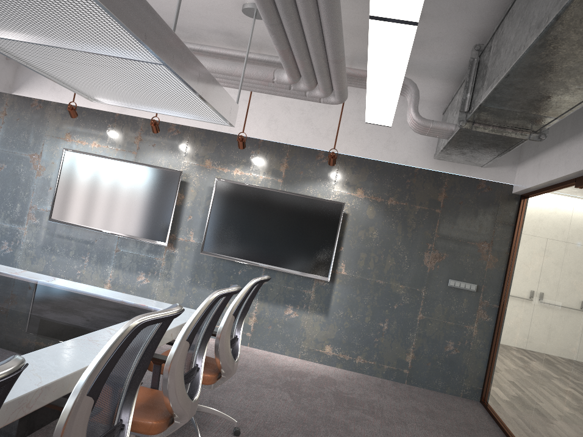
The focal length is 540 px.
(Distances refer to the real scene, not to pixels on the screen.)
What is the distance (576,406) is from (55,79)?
4634mm

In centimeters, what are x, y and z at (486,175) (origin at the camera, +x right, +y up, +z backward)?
(229, 50, -636)

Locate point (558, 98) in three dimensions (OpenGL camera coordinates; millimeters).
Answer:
(1713, 769, -3485)

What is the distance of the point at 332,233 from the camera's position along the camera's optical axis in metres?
6.42

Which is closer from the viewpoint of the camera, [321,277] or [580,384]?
[580,384]

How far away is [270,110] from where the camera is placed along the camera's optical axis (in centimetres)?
672

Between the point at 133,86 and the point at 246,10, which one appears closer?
the point at 133,86

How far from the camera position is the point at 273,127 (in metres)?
6.71

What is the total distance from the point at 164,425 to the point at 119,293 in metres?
1.75

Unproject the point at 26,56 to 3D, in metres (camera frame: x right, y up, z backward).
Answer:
(-1.82, 1.11, -3.71)

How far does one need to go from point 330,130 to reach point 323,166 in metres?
0.45

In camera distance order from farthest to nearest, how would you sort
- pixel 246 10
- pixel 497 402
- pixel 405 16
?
pixel 497 402 > pixel 246 10 > pixel 405 16

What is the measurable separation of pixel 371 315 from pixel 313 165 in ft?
6.35

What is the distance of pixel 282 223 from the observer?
6.51m

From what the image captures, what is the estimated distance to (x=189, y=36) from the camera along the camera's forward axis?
5.87 m

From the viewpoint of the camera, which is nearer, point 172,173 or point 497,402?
point 497,402

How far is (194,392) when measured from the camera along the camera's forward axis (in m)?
2.85

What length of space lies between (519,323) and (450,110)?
2309mm

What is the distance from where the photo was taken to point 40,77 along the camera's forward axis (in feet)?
23.4

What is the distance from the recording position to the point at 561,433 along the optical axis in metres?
4.00

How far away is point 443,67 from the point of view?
5286 millimetres

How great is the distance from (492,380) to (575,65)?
13.5 feet

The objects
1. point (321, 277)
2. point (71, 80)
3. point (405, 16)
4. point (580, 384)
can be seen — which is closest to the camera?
point (405, 16)
